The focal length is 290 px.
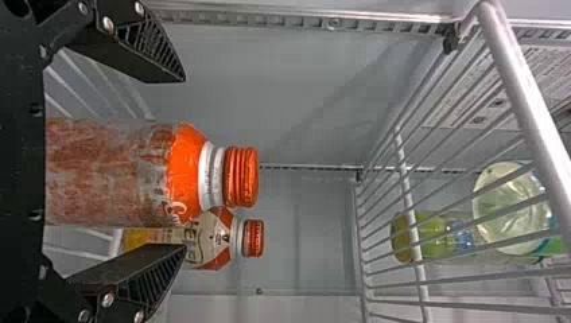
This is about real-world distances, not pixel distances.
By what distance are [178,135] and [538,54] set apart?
11.92 inches

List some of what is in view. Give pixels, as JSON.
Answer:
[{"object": "green-and-yellow bottle", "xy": [434, 234]}]

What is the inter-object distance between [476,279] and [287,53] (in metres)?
0.219

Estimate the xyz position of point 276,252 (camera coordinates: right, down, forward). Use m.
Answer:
(-0.020, 0.142, 0.450)

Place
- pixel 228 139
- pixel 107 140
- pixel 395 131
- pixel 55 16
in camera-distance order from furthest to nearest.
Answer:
pixel 228 139 > pixel 395 131 > pixel 107 140 > pixel 55 16

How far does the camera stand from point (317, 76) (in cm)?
27.8

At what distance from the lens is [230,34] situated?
23.5 centimetres

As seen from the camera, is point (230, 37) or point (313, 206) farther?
point (313, 206)

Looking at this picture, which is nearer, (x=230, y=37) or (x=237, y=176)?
(x=237, y=176)

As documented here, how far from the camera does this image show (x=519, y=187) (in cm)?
17.9

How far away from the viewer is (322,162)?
17.75 inches

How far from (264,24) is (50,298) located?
0.206m

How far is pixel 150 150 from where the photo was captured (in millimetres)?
152

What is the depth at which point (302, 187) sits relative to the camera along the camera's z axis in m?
0.489

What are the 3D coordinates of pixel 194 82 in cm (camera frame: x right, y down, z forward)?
(-9.4, -7.6, 28.8)

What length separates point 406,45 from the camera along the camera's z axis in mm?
243

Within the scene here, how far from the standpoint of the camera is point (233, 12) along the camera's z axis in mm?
214

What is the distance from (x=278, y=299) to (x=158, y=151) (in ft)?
1.078
